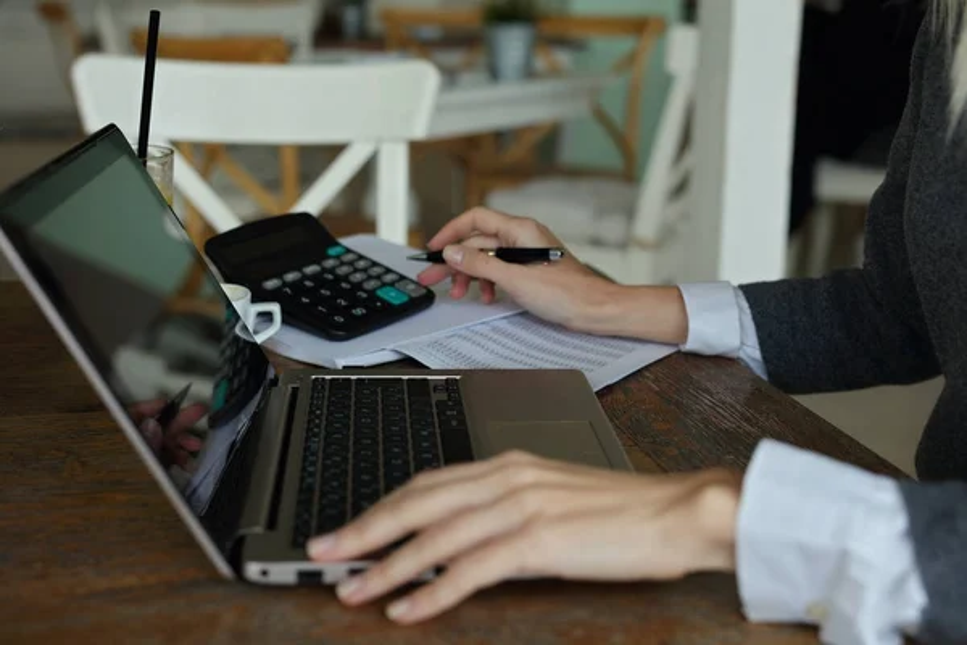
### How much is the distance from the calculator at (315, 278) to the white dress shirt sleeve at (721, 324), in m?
0.34

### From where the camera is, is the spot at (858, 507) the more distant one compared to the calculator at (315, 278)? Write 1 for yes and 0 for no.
0

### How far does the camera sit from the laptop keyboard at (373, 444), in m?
1.26

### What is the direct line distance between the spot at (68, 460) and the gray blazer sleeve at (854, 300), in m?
0.67

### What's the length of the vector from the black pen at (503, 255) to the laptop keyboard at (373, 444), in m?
0.38

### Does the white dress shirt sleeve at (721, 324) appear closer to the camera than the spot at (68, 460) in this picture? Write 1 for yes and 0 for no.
0

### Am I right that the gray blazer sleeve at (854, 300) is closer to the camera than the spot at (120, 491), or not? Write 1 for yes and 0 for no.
0

